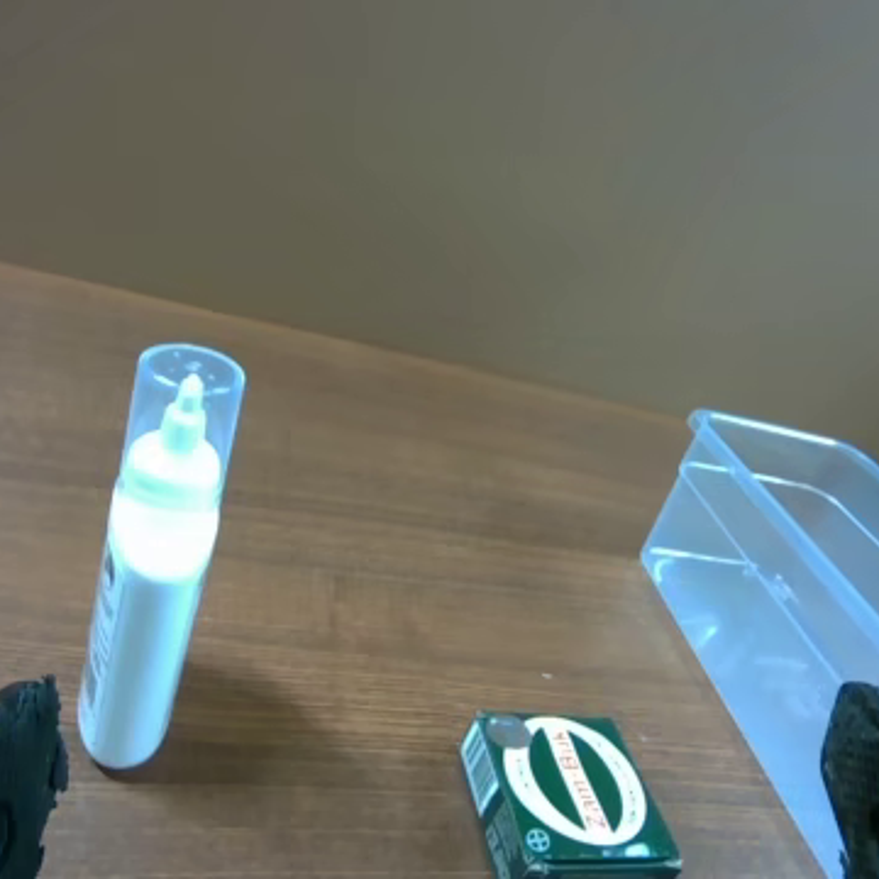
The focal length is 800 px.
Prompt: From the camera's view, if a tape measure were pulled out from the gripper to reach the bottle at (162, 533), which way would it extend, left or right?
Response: Left

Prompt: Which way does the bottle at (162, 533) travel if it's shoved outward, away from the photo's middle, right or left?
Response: Left

